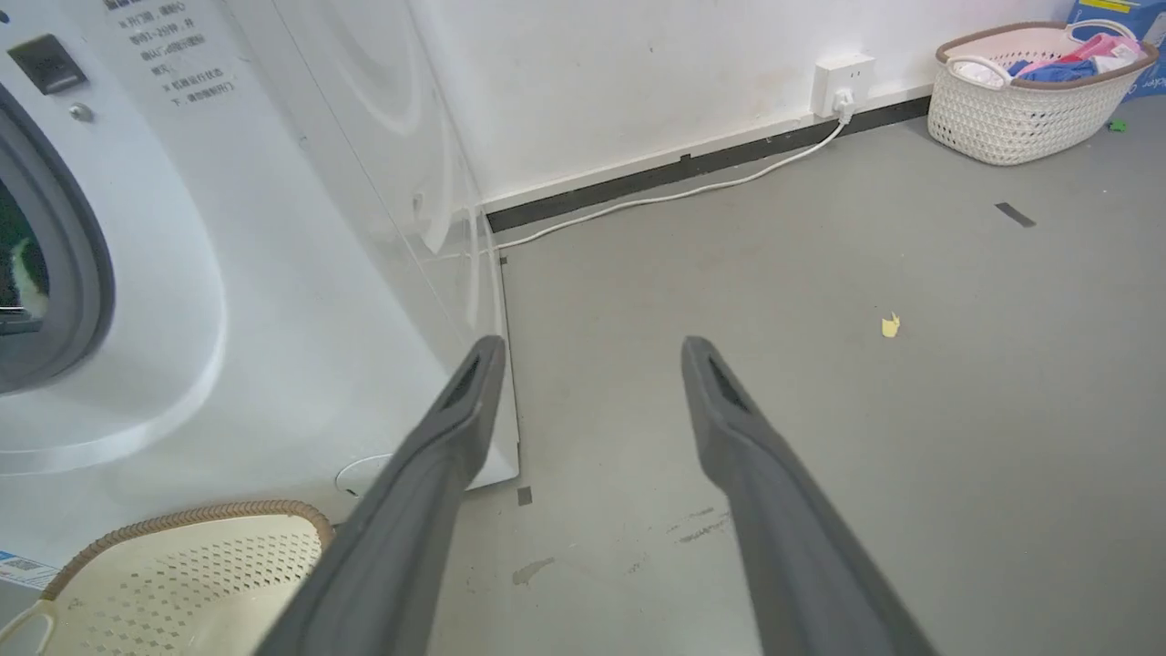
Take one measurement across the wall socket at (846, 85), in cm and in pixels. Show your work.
Real span ≈ 10.4 cm
Endpoints: (813, 84), (870, 87)
Span in the image = √((870 - 813)² + (87 - 84)²) = 57 px
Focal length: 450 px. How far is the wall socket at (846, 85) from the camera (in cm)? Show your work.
Depth = focal length · real span / span in the image = 450 · 10.4 / 57 = 82.1 cm
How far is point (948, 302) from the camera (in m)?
0.587
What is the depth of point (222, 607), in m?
0.476
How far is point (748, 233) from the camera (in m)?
0.751
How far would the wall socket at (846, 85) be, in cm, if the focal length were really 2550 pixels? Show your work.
Depth = focal length · real span / span in the image = 2550 · 10.4 / 57 = 465.3 cm
